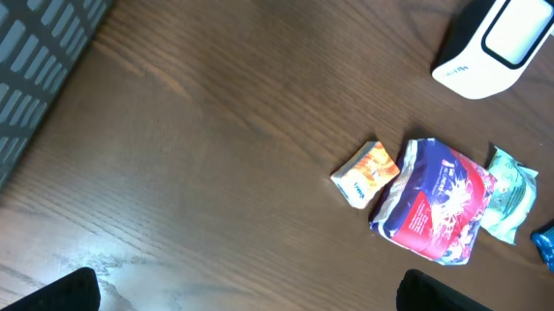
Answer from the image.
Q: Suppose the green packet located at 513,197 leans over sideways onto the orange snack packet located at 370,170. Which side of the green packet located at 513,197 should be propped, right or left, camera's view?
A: left
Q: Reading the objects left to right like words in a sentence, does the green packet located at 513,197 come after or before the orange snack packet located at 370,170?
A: after
